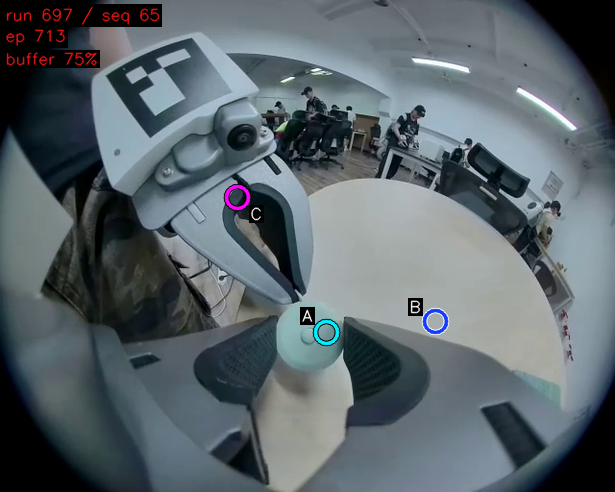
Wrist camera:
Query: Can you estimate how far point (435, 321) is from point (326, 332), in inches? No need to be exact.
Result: Approximately 6 inches.
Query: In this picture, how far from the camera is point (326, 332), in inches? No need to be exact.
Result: Point (326, 332) sits about 4 inches away.
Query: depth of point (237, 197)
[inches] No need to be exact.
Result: It's roughly 4 inches from the lens.
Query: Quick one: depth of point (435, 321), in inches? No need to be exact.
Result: About 5 inches from the camera.
